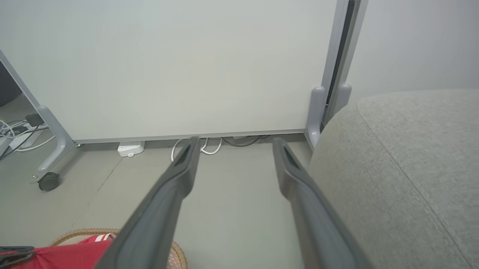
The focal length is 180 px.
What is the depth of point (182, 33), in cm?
47.2
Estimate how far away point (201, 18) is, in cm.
45.1
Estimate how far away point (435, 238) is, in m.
0.139
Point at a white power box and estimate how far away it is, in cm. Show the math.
Position in the image: (130, 148)
Edge pixels: (117, 149), (143, 148)
Size in the image = √((143 - 117)² + (149 - 148)²) = 26 px
Physical size ≈ 10.0 cm
Depth = focal length · physical size / size in the image = 180 · 10.0 / 26 = 69.2 cm
